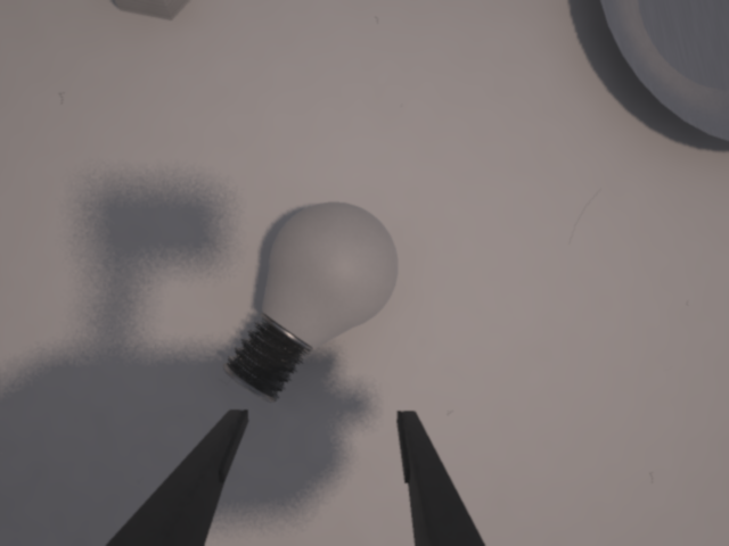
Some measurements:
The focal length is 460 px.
Tell me the distance from the camera to the point at (x=140, y=198). Give it in inches. Answer in JSON.
Answer: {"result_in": 8.0}
Tell me the distance from the camera to the bulb at (x=316, y=291). Give it in inches. Answer in JSON.
Answer: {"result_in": 6.5}
Tell me the distance from the camera to the point at (x=361, y=19). Give it in inches. Answer in JSON.
Answer: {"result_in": 8.9}
